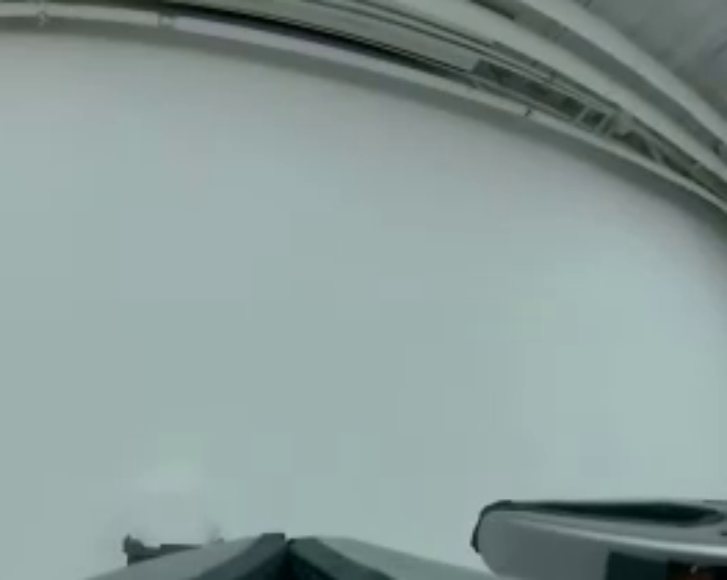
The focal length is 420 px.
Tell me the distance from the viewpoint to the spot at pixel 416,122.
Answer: It's roughly 140.4 centimeters from the lens.
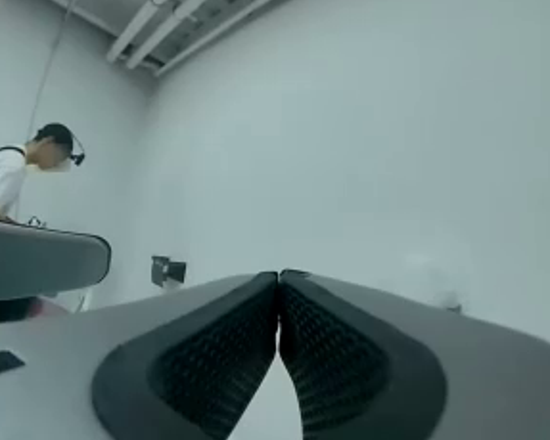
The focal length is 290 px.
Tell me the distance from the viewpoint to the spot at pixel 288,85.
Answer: It's roughly 113.2 centimeters from the lens.
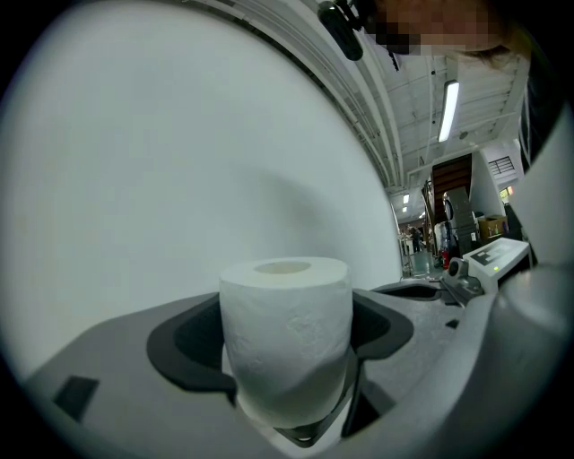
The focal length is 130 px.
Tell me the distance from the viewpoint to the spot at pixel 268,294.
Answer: It's roughly 6.3 centimeters from the lens.
